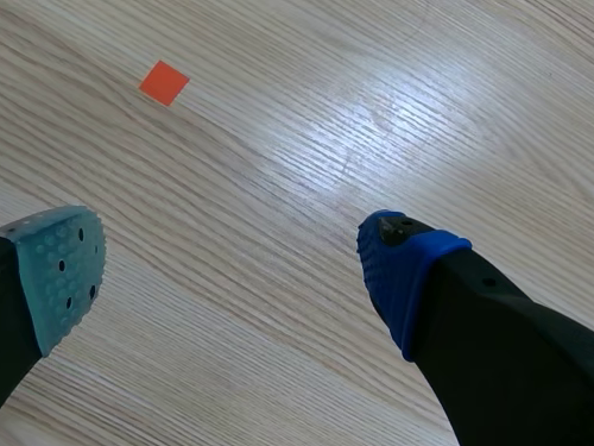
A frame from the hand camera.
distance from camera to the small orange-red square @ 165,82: 0.25 metres
